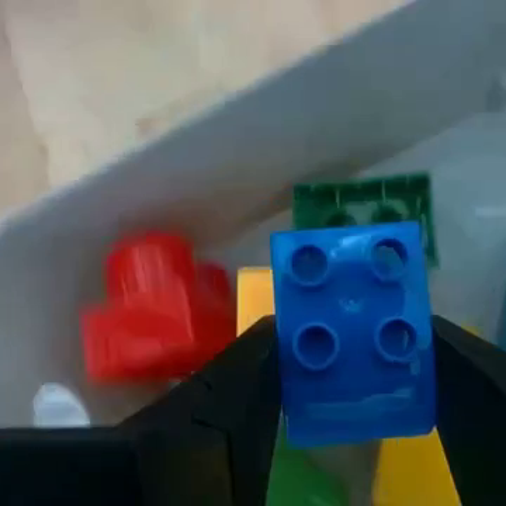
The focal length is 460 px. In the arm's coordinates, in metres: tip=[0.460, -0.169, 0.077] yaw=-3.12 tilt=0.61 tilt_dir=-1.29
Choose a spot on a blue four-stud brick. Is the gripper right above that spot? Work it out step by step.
Blue four-stud brick: at (354, 331)
Spot straight below the gripper: (349, 332)
Offset right in the image: about 0.003 m
Offset up in the image: about -0.001 m
Image right, in the arm's axes = (cos(yaw), sin(yaw)) = (cos(-3.12), sin(-3.12)) = (-1.000, -0.022)
Image up, in the arm's axes = (-sin(yaw), cos(yaw)) = (0.022, -1.000)
Move = offset right * image right + offset up * image up = 0.003 * (-1.000, -0.022) + (-0.001) * (0.022, -1.000) = (-0.003, 0.001) m
Target = tip + move = (0.460, -0.169) + (-0.003, 0.001) = (0.457, -0.168) m
Distance to move = sqrt((-0.003)^2 + 0.001^2) = 0.003 m
Lined up (within 0.02 m)? 0.003 < 0.02, so yes
